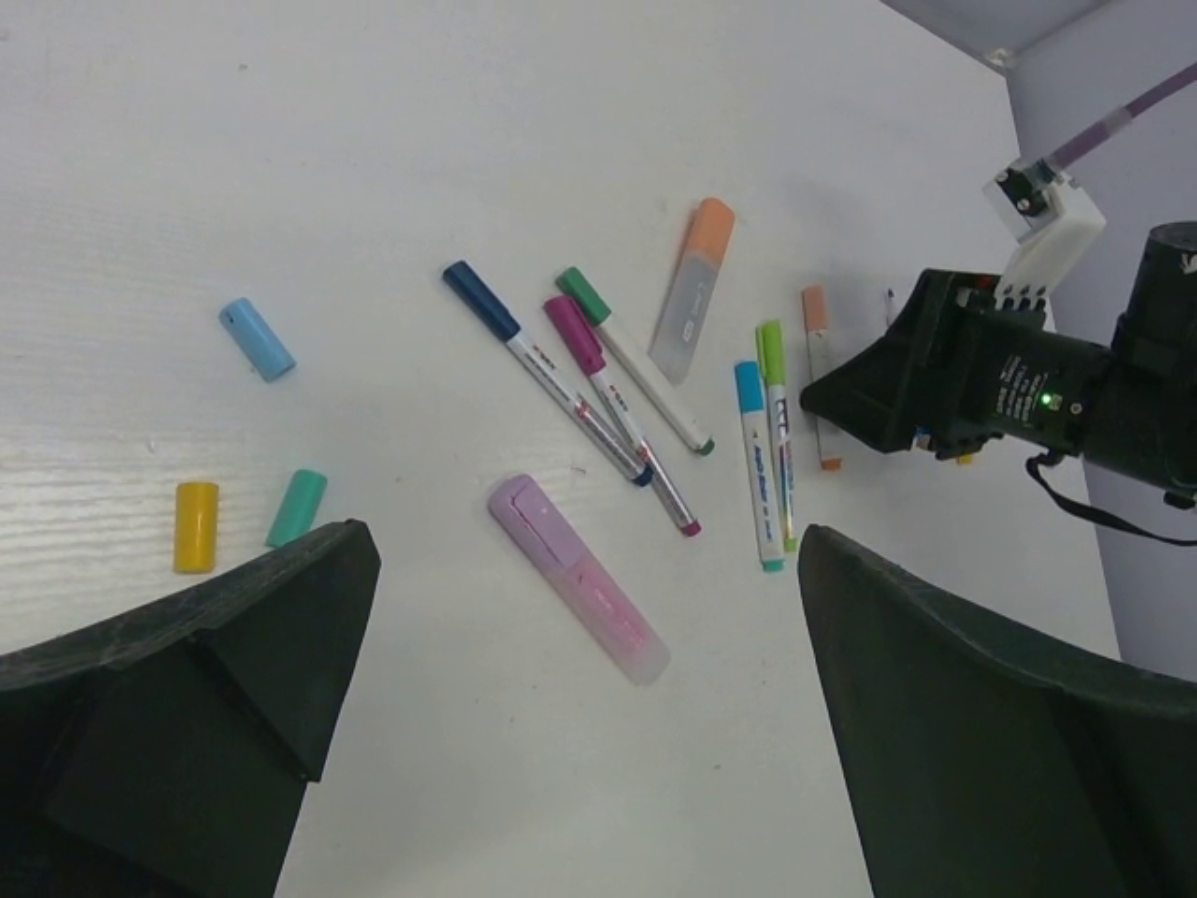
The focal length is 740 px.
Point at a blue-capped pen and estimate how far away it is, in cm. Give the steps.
Location: (459, 275)
Edges: (450, 266), (649, 482)
Size in pixels = √((649 - 450)² + (482 - 266)²) = 294 px
Real size ≈ 14.0 cm
Depth = focal length · real size / size in pixels = 740 · 14.0 / 294 = 35.2 cm
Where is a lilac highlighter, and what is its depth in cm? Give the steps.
Location: (520, 506)
Edges: (561, 595), (599, 564)
Size in pixels = √((599 - 561)² + (595 - 564)²) = 49 px
Real size ≈ 2.2 cm
Depth = focal length · real size / size in pixels = 740 · 2.2 / 49 = 33.2 cm
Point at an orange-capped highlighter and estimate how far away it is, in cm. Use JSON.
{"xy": [707, 238], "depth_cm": 41.3}
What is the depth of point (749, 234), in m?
0.461
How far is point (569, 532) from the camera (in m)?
0.329
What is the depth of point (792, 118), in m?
0.511
